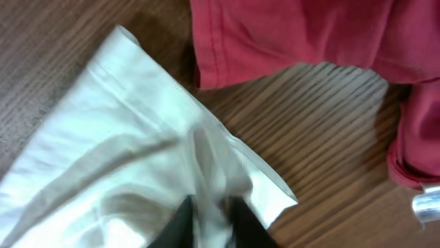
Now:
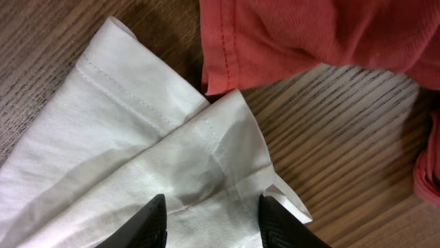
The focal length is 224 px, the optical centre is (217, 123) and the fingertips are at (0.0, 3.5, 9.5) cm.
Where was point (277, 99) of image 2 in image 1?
[262, 93]
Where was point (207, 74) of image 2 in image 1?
[199, 72]
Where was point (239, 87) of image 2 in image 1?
[228, 83]
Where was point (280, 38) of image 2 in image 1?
[261, 40]
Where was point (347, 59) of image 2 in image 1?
[319, 57]
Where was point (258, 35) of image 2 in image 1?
[242, 37]
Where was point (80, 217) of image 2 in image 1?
[87, 202]
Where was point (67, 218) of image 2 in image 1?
[75, 203]
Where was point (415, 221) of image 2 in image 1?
[391, 203]
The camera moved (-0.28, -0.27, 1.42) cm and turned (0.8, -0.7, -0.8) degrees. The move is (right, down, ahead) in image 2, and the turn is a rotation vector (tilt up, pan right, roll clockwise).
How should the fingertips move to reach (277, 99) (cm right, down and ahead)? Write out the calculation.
Match in image 1: (262, 93)
Lens distortion: small
Without the rotation = (262, 93) rotated by (-0.8, 0.7, 0.8) degrees = (265, 97)
Parallax in x = 265 − 277 = -12 px
Pixels from centre = 265 − 217 = 48 px
Depth = (focal length × move right − pixels from centre × move ahead) ÷ parallax = (224 × (-0.28) − 48 × 1.42) ÷ (-12) = (-62.72 − 68.16) ÷ (-12) = -130.88 ÷ (-12) = 10.9 cm
Right of the camera = (x − centre x) × depth ÷ focal length = (277 − 217) × 10.9 ÷ 224 = 2.9 cm
Down from the camera = (y − centre y) × depth ÷ focal length = (99 − 123) × 10.9 ÷ 224 = -1.2 cm
Offset = (right, down, depth) − fingertips = (2.9, -1.2, 10.9) − (0.0, 3.5, 9.5) = (2.9, -4.7, 1.4) cm
If I closed now, would that point be between the fingertips? no
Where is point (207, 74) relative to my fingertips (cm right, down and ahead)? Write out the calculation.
Match in image 1: (199, 72)
Lens distortion: small
Without the rotation = (199, 72) rotated by (-0.8, 0.7, 0.8) degrees = (202, 75)
Parallax in x = 202 − 207 = -5 px, too small to triangulate
Depth ≈ 9.5 cm
Right of the camera = (x − centre x) × depth ÷ focal length = (207 − 217) × 9.5 ÷ 224 = -0.4 cm
Down from the camera = (y − centre y) × depth ÷ focal length = (74 − 123) × 9.5 ÷ 224 = -2.1 cm
Offset = (right, down, depth) − fingertips = (-0.4, -2.1, 9.5) − (0.0, 3.5, 9.5) = (-0.4, -5.6, 0.0) cm
If I closed now, would that point be between the fingertips? no
